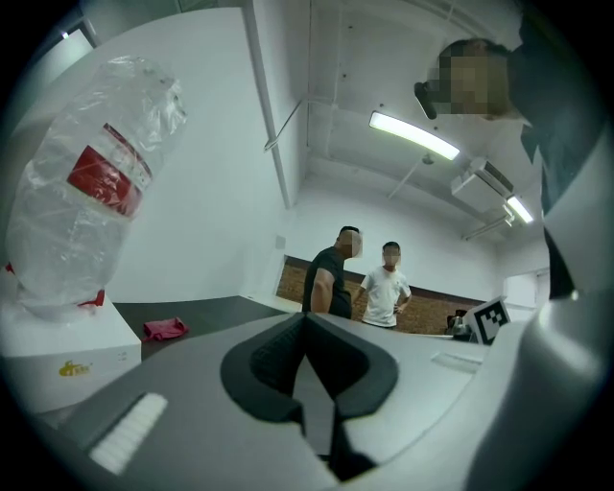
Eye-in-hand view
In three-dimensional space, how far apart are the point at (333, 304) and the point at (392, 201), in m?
Best guess: 2.40 meters.

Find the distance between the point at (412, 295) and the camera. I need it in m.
It's 2.02 meters away.

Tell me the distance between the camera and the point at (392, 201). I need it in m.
Approximately 2.35 meters.

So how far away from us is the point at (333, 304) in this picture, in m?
It's about 0.82 meters away.

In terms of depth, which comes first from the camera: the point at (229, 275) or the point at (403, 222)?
That would be the point at (229, 275).

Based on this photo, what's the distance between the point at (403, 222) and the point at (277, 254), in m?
About 2.21 meters.

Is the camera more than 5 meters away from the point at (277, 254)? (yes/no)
no

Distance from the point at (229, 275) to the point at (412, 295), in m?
It's about 2.65 meters.

